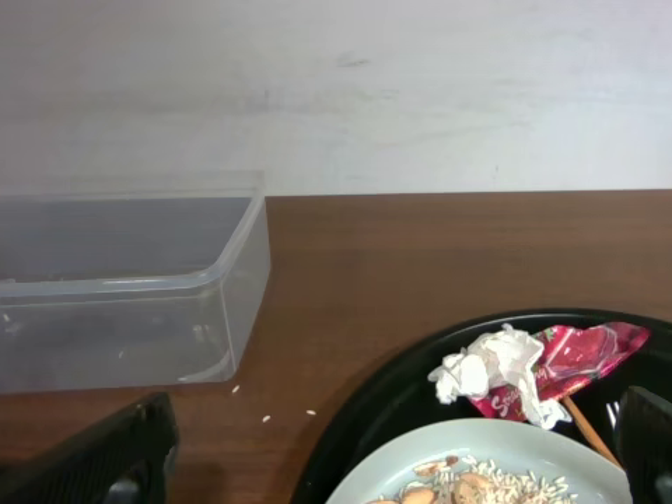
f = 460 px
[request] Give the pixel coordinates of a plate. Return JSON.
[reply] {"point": [370, 475]}
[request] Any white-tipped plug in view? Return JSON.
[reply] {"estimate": false}
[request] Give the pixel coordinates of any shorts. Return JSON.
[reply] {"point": null}
